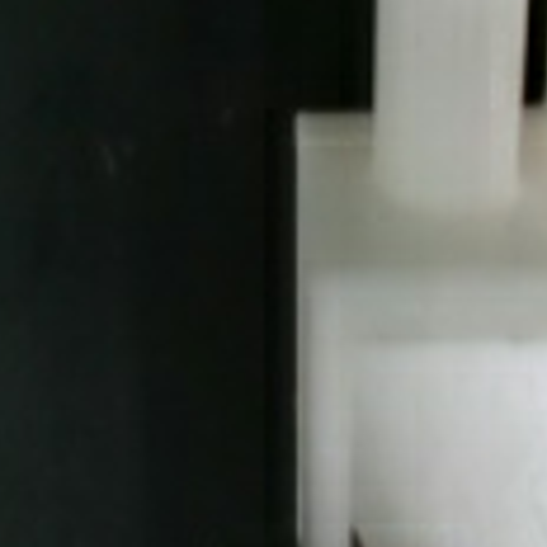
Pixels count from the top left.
Let me know whether the point at (x=205, y=398) is farther from the camera than 8 centimetres.
a. Yes b. No
a. Yes
Kindly provide the distance between the point at (x=228, y=200) and the point at (x=40, y=91).
a. 2.5 centimetres b. 5.0 centimetres
a. 2.5 centimetres
What's the camera depth reading for the point at (x=228, y=200)?
a. 19.1 centimetres b. 9.5 centimetres
b. 9.5 centimetres
From the point at (x=30, y=16), how far is the point at (x=256, y=318)?
a. 3.6 centimetres b. 1.7 centimetres
a. 3.6 centimetres
What's the depth of the point at (x=256, y=318) in this frame?
a. 5.6 centimetres b. 9.9 centimetres
b. 9.9 centimetres
